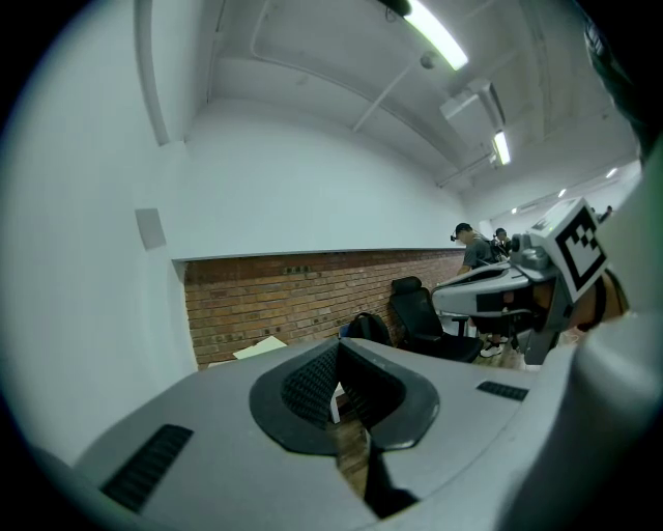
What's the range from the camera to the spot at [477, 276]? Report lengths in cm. about 15.1 centimeters
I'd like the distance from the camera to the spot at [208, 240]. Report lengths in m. about 0.778 meters
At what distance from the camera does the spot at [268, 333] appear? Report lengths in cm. about 97.1 centimeters
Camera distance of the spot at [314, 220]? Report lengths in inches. about 45.1 inches
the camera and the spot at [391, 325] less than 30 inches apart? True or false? false
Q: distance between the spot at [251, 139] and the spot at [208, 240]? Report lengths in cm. about 92.6 centimeters
